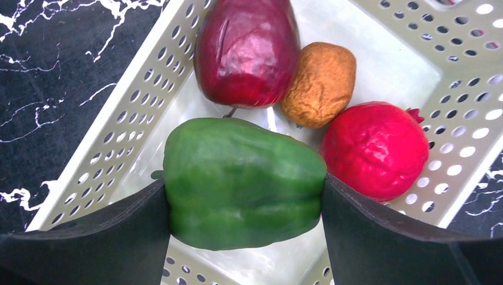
Query: In this view, is the dark red round toy fruit at pixel (374, 143) located to the left of the fingertips?
Result: no
Query: If the dark red round toy fruit at pixel (374, 143) is the reference, is the green pepper farther from the camera or closer?
Result: closer
Query: are your jaws right of the pale green perforated plastic basket at pixel (423, 44)?
Result: no
Query: Keeping the green pepper where it is, which way must the dark red round toy fruit at pixel (374, 143) be moved to reach it, right or left?
Result: left
Query: In the frame, which way do you look from the pale green perforated plastic basket at pixel (423, 44) to find the dark red round toy fruit at pixel (374, 143): down or up?
Result: down
Query: In the image, to move the pale green perforated plastic basket at pixel (423, 44) to the green pepper, is the direction down or up?
Result: down
Query: Hey, can you tell me whether the pale green perforated plastic basket at pixel (423, 44) is closer to the camera or farther from it than the green pepper?
Result: farther
